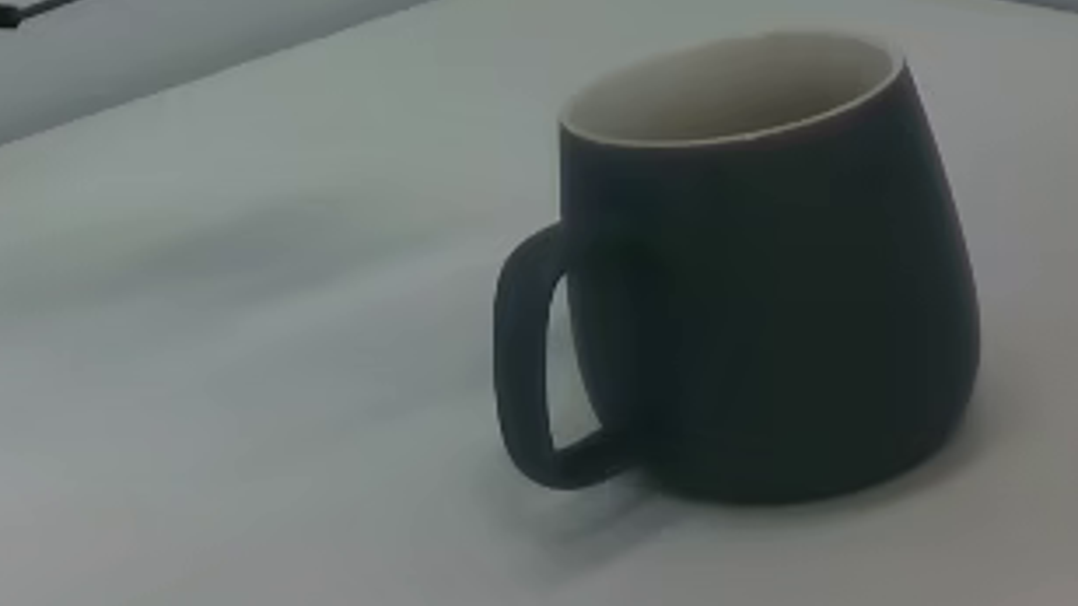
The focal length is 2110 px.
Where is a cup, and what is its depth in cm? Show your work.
Pixel: (757, 239)
Edge pixels: (505, 267), (967, 267)
Size in pixels = 967 − 505 = 462 px
True size ≈ 10.4 cm
Depth = focal length × true size ÷ size in pixels = 2110 × 10.4 ÷ 462 = 47.5 cm
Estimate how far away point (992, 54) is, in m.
0.738
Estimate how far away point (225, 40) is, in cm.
94.8
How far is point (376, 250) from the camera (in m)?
0.684
